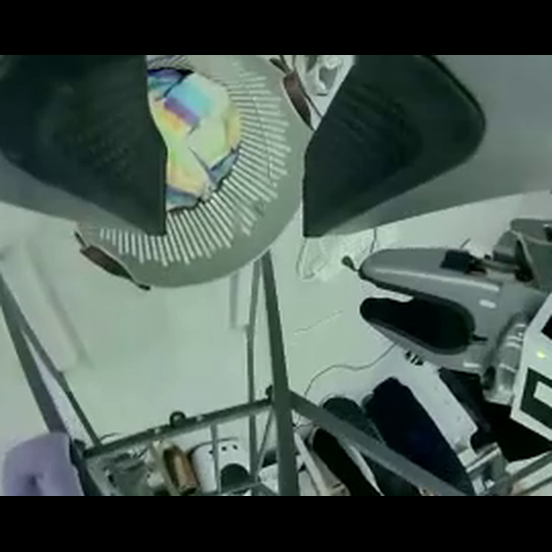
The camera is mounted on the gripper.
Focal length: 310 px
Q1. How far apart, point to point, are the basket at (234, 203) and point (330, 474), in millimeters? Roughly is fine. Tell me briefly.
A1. Around 1857 mm.

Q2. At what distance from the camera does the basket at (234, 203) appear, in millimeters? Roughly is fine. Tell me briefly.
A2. That's 615 mm.

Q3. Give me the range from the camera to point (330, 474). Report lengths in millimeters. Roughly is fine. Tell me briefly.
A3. Around 1731 mm.

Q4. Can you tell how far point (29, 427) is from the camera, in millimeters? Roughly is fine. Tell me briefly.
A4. Close to 825 mm.

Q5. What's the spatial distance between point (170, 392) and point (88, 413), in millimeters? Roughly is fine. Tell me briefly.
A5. About 324 mm.

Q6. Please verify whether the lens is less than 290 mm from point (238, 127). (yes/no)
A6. No

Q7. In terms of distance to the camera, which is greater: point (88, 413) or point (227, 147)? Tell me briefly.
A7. My answer is point (88, 413).

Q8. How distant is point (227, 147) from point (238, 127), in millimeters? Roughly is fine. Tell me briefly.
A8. Around 43 mm.

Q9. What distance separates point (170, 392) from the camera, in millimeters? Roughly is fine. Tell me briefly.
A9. Approximately 1071 mm.

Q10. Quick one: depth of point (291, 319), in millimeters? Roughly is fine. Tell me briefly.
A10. Around 1133 mm.

